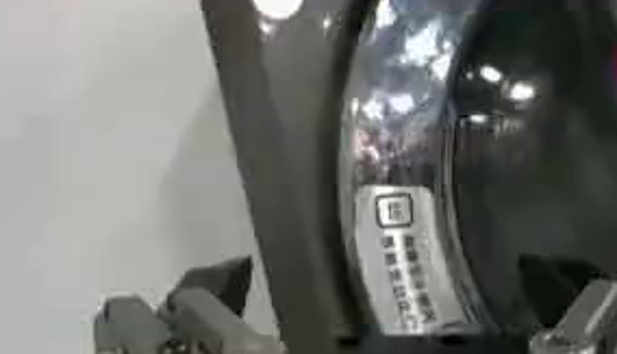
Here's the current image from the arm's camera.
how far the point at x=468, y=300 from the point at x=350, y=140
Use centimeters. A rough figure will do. about 13 centimeters
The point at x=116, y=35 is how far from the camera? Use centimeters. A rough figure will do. about 128 centimeters
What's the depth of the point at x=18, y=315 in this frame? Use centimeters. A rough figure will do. about 134 centimeters
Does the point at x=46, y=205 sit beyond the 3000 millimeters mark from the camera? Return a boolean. false
